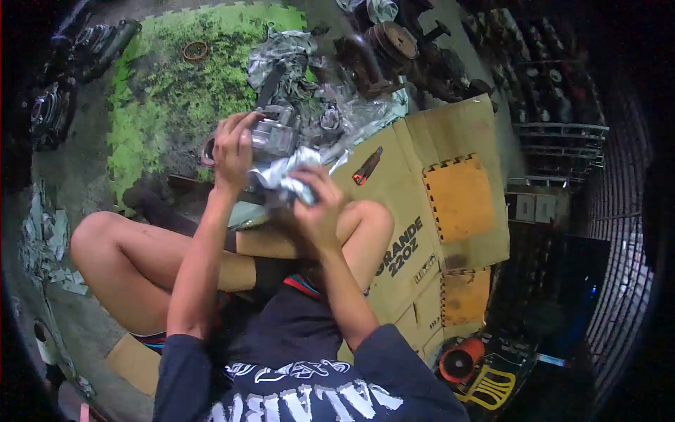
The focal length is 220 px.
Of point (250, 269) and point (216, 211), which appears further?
point (250, 269)

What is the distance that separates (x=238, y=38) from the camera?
396 mm

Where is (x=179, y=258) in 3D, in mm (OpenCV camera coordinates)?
(-245, 68, 287)

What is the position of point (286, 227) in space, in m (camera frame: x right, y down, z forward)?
(-0.103, 0.026, 0.512)

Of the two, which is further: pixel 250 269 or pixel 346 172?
pixel 346 172

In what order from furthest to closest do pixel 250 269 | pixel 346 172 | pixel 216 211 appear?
1. pixel 346 172
2. pixel 250 269
3. pixel 216 211

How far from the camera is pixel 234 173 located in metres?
0.33

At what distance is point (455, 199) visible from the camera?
0.85 metres

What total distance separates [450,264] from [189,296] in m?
1.12

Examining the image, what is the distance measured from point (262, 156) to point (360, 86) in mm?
428

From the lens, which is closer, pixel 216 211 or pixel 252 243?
pixel 216 211

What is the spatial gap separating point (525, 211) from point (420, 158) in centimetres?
186.6

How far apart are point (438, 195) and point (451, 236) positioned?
0.738 ft

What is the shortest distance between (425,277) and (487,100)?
32.41 inches

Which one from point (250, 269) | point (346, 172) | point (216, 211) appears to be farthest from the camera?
point (346, 172)

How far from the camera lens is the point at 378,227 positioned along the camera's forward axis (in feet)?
1.73

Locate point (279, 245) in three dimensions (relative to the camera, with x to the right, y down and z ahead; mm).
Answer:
(-111, 65, 471)

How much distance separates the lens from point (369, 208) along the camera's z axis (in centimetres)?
53.7

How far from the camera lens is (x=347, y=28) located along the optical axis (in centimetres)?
56.3

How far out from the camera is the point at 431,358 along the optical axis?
1.15 meters

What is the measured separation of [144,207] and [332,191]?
417 mm

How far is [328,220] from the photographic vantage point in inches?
13.30

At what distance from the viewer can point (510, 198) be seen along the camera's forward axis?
167.8 centimetres
